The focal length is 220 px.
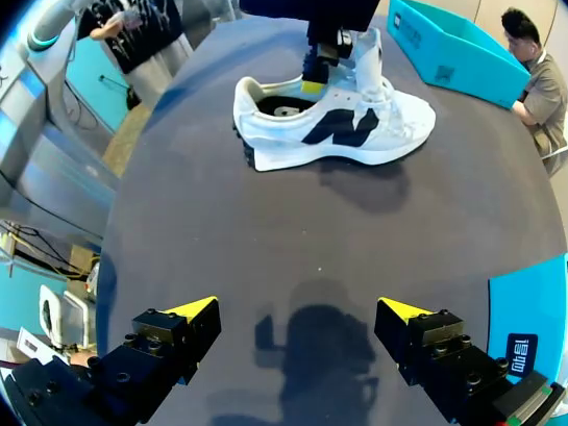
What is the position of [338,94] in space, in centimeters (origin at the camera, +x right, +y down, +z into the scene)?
(5.6, -12.7, 20.5)

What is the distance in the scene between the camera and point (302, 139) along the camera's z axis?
25.0 cm

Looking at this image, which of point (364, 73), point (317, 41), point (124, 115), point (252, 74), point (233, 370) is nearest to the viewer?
point (317, 41)

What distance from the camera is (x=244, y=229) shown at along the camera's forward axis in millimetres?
279

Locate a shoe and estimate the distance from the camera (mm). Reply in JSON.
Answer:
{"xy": [396, 125], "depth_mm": 242}

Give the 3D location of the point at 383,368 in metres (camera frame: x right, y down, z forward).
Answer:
(0.111, 0.178, 0.186)

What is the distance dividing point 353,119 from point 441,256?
0.20 m

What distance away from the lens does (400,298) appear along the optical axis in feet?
0.70

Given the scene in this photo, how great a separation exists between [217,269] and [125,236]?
0.655 ft

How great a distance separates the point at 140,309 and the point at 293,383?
0.796ft

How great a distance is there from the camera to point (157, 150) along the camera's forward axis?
37.2 centimetres

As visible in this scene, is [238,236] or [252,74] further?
[252,74]

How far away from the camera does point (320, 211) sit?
27.1cm

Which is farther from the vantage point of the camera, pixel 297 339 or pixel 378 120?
pixel 378 120

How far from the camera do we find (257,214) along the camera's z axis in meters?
0.28

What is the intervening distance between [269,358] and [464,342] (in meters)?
0.22

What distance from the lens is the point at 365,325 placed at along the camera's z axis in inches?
8.31

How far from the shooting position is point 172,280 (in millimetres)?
267
